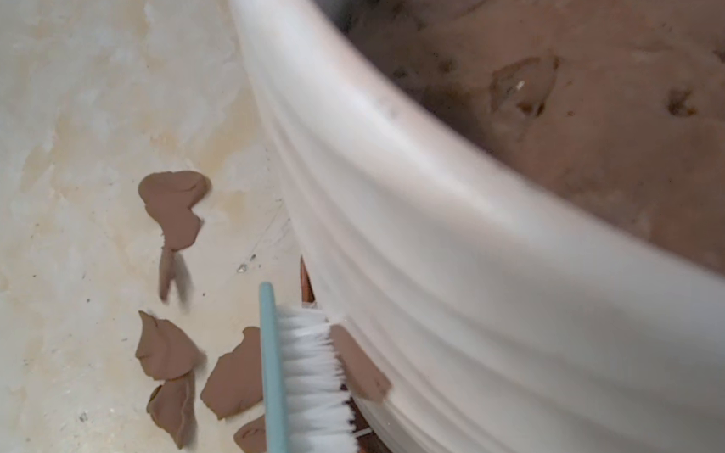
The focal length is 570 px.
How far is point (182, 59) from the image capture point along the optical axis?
310 mm

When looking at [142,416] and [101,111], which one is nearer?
[142,416]

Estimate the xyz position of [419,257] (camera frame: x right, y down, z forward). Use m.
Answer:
(0.006, 0.004, 0.066)

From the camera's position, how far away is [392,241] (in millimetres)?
69

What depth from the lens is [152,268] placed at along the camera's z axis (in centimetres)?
24.9

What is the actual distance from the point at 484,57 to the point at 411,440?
0.078m

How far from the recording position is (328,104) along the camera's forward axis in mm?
63

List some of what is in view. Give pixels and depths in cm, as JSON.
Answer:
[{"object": "brush", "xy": [311, 430], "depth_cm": 10.6}, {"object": "tabletop", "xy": [44, 25], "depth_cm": 33.3}]

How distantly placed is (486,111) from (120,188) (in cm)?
20.6

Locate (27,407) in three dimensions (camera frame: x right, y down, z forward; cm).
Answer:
(-14.3, 7.2, 21.9)

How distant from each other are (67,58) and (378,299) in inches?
12.08

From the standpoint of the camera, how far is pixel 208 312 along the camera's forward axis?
0.778ft

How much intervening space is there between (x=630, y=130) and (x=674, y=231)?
0.020m

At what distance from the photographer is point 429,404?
98 mm

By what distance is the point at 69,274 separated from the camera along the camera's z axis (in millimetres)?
250

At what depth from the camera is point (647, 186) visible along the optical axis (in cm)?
11.0

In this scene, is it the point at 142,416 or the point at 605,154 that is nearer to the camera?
the point at 605,154

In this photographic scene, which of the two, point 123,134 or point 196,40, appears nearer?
point 123,134
